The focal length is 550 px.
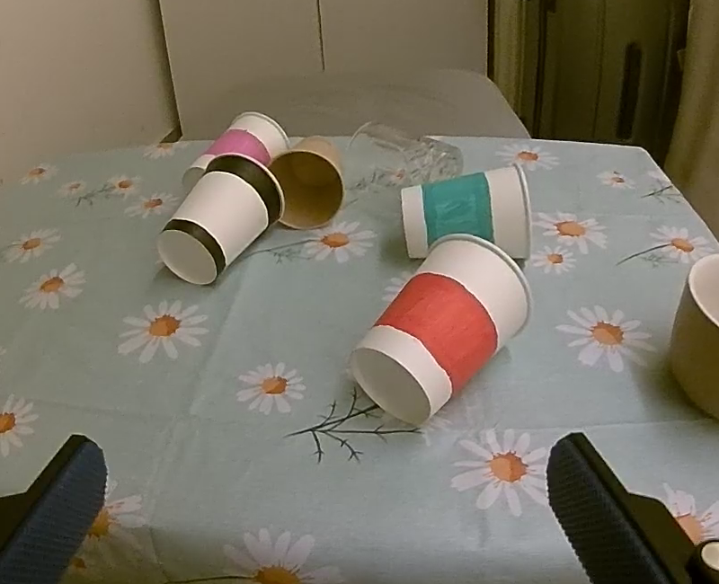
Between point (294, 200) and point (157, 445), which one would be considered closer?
point (157, 445)

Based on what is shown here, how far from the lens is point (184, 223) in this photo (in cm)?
38.0

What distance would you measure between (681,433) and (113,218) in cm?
51.2

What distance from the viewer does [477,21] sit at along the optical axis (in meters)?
1.46

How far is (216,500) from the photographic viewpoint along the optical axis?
0.841ft

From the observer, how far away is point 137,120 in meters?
1.51

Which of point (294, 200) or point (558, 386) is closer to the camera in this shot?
point (558, 386)

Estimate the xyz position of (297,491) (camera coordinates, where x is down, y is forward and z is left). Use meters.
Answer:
(0.099, 0.262, 0.030)

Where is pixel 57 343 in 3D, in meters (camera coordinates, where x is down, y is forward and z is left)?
(0.038, 0.356, 0.217)

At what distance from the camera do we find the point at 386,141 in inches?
18.29

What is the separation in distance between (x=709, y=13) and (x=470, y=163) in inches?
30.57

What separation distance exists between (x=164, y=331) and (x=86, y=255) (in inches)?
6.03

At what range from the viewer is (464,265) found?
0.975 ft

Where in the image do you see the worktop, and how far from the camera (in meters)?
(168, 503), 0.255 meters

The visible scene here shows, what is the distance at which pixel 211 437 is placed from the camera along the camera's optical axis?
291 mm

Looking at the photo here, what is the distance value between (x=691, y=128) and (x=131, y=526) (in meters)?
1.18

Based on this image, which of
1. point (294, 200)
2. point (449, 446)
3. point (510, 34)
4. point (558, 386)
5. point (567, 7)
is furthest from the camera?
point (510, 34)

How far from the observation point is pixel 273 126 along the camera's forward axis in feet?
1.66
